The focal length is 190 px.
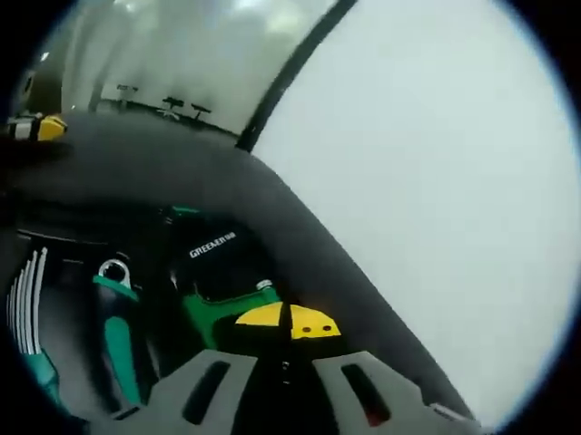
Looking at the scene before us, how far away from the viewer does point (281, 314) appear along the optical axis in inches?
3.59

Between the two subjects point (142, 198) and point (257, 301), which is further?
point (142, 198)

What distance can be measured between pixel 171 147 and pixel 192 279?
1.105 ft

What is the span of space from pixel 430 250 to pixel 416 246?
0.030 meters

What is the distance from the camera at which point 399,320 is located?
0.261 m

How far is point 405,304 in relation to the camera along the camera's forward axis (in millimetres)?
279

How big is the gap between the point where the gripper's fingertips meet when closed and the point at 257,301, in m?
0.035

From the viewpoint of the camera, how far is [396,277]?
0.990 ft

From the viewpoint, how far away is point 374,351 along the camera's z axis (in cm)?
16.5

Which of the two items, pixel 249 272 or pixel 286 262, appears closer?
pixel 249 272

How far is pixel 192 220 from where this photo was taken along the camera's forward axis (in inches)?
6.03

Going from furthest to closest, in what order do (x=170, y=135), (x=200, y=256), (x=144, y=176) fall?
(x=170, y=135) → (x=144, y=176) → (x=200, y=256)

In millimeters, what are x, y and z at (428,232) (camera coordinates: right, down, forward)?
(244, 28, 272)

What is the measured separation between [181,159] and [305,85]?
0.463 m

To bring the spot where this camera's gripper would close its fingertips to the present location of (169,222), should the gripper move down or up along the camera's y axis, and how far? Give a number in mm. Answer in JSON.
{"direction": "up", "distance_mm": 50}

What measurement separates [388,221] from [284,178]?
1.025 feet

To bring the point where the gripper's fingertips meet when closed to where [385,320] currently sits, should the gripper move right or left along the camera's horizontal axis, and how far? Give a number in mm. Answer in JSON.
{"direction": "right", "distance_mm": 138}

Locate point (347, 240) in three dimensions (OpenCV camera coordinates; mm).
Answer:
(121, 51, 385)

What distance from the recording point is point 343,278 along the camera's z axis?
0.282 meters

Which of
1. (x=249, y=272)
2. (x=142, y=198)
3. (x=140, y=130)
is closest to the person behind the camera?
(x=249, y=272)

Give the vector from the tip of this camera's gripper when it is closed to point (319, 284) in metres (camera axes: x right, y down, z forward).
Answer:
(0.027, 0.032, 0.107)

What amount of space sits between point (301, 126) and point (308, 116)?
0.036m

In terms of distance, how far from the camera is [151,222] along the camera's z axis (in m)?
0.120

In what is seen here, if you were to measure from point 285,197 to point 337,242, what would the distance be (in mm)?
160

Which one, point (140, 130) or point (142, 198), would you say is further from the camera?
point (140, 130)

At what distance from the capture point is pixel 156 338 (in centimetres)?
6.3

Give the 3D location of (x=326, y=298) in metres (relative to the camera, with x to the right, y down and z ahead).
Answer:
(0.045, 0.101, 0.216)
